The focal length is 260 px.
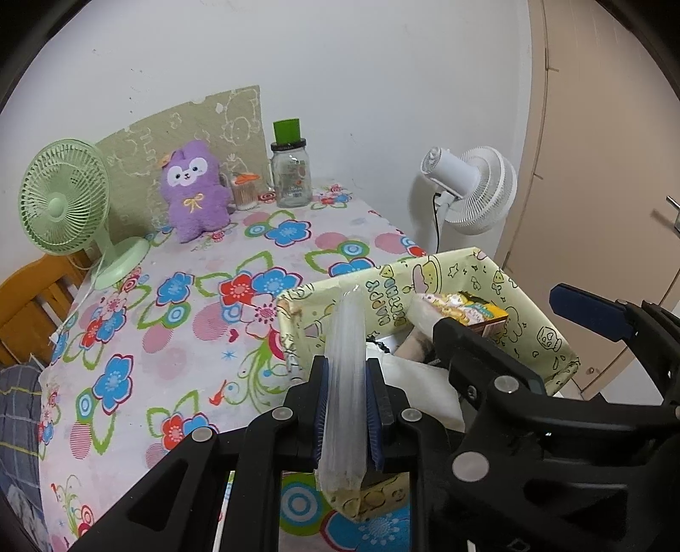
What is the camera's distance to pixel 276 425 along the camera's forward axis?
6.8cm

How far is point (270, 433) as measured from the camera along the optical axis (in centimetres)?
6.5

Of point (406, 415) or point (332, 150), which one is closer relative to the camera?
point (406, 415)

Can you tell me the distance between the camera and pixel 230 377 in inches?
9.83

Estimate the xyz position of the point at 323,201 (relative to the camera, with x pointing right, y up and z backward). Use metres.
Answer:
(-0.042, 0.208, -0.543)

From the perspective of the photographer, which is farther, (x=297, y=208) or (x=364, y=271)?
(x=297, y=208)

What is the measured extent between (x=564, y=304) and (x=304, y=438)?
0.151 metres

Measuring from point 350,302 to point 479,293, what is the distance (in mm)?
157

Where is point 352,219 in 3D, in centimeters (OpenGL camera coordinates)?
(1.9, 14.6, -47.7)

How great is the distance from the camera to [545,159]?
0.720m

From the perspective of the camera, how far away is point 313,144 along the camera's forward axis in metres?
0.584

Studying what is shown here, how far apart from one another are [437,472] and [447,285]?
0.218 m

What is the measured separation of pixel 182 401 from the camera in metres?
0.226

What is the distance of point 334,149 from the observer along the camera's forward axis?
2.016 feet

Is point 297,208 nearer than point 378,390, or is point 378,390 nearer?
point 378,390

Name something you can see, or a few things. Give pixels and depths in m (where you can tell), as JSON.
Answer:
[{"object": "small orange-lidded jar", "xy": [244, 191], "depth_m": 0.512}, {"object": "flowered tablecloth", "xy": [169, 331], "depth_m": 0.294}, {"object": "white floor fan", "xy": [472, 191], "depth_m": 0.632}, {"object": "pale yellow cartoon-print box", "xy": [382, 292], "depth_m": 0.220}, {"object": "wooden chair", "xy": [25, 306]}, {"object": "green desk fan", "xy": [63, 204]}]

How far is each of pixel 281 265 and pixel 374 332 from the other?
201mm

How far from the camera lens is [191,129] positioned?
42.7 centimetres
